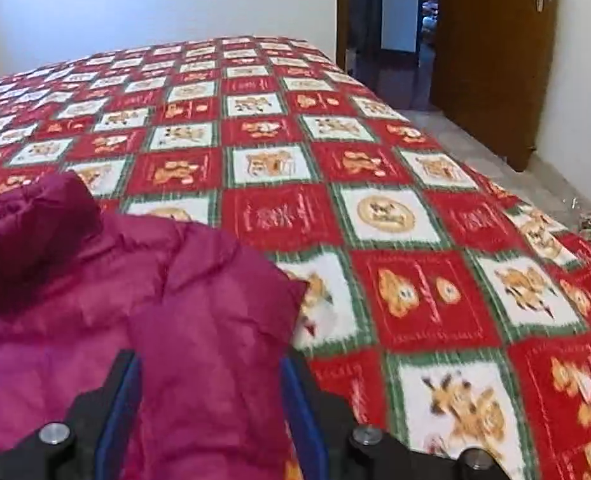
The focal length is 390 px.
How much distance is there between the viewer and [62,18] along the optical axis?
151.2cm

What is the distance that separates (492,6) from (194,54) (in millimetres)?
1786

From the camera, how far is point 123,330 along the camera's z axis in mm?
180

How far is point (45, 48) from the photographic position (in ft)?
5.151

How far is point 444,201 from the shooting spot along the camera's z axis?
0.363 metres

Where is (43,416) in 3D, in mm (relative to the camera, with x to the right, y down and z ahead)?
(-113, 83, 139)

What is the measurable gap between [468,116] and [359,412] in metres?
2.456

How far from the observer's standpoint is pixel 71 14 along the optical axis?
1524 mm

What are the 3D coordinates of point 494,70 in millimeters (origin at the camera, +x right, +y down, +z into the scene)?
(1168, -932, 1845)

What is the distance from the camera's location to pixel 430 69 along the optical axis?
3626 millimetres

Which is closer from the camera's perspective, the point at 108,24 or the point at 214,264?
the point at 214,264

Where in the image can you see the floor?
(553, 191)

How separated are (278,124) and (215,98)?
147 mm

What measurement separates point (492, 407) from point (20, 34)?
2.316m

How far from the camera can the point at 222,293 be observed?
0.197 meters

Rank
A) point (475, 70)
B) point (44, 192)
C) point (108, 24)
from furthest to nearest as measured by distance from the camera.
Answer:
point (475, 70) > point (108, 24) > point (44, 192)

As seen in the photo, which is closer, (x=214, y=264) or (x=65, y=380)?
(x=65, y=380)

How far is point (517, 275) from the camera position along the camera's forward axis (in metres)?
0.280
